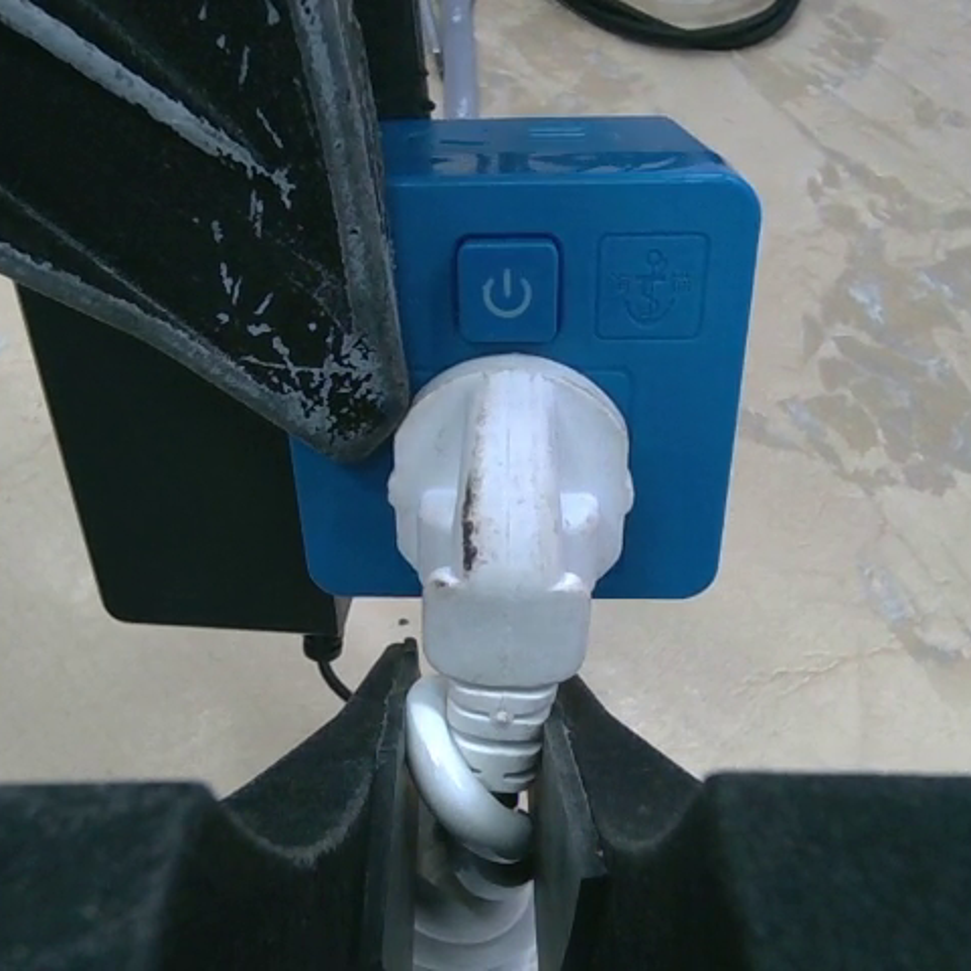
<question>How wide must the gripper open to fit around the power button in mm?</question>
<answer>Looks like 12 millimetres.</answer>
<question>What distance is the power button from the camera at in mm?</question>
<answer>103 millimetres or so.</answer>
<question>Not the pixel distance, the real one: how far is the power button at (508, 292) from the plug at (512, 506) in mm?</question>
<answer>The distance is about 26 millimetres.</answer>
